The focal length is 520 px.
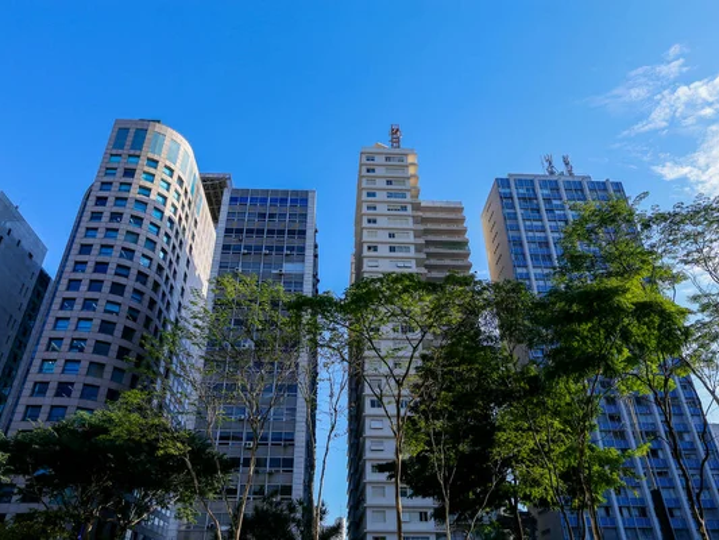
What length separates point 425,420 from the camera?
80.9 feet

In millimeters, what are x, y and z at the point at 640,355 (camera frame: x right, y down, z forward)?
(8707, 2658, 16446)

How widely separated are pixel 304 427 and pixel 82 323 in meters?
23.7

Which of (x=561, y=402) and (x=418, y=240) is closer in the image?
(x=561, y=402)

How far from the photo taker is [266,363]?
66.1 feet

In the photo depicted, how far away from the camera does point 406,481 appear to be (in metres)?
29.3

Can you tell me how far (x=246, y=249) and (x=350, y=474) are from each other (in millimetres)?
32142

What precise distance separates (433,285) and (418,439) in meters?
9.45

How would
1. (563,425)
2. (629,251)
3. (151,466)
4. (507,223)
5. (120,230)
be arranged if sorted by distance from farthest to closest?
(507,223), (120,230), (151,466), (563,425), (629,251)

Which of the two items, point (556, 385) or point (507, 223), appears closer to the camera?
point (556, 385)

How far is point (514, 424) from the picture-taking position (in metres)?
22.4

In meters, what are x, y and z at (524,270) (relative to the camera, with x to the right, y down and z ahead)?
(21.64, 0.08, 69.44)

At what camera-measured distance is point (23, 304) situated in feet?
228

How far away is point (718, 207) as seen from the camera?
56.2 feet

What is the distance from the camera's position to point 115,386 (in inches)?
1920

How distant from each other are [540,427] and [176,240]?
51544mm

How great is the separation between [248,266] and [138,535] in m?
29.0

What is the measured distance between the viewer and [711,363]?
57.4ft

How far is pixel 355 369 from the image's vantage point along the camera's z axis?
20704mm

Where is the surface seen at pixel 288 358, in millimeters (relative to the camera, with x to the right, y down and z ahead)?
(-2771, 3420, 20285)

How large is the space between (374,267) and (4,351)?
156 ft

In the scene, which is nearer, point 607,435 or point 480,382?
point 480,382

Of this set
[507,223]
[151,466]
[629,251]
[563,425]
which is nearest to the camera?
[629,251]
